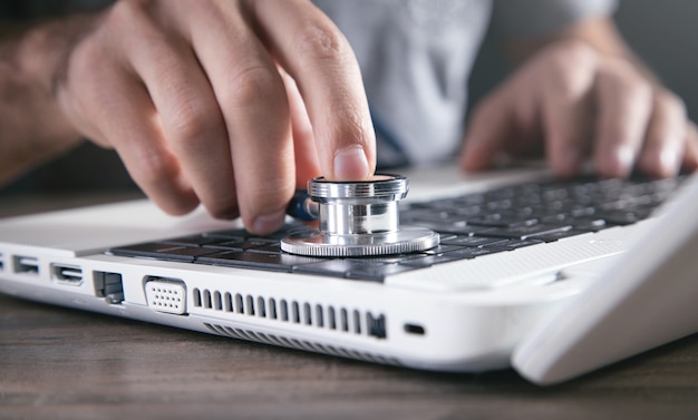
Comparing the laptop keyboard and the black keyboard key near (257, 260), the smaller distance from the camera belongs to the black keyboard key.
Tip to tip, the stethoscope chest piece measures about 5 cm.
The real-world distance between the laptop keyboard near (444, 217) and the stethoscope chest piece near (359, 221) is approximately 8 cm.
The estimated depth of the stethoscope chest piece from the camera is 38 cm.
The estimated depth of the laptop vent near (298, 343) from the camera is 35 cm.
